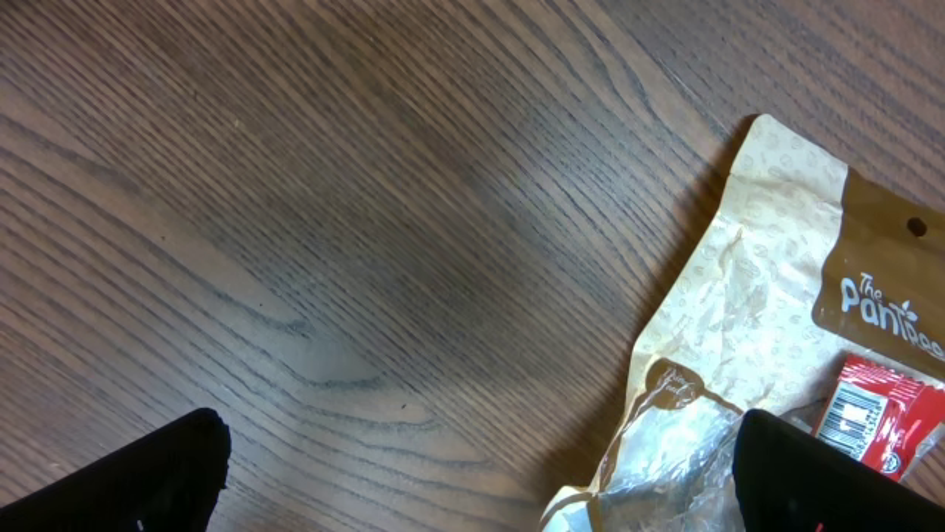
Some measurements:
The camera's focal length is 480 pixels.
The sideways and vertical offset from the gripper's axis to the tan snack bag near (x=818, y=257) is 5 inches to the right and 0 inches up.
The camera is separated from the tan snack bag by 7 inches.
